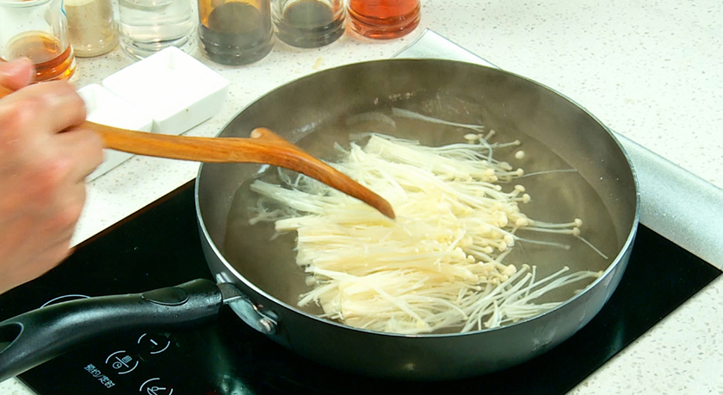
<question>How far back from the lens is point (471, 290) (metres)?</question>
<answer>0.736</answer>
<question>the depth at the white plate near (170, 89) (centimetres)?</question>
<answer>84.6</answer>
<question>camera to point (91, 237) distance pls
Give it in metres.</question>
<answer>0.758</answer>
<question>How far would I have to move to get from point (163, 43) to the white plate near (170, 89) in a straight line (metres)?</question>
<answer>0.072</answer>
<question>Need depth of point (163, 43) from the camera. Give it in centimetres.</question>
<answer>90.2</answer>
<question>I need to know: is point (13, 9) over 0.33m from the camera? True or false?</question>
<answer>true</answer>
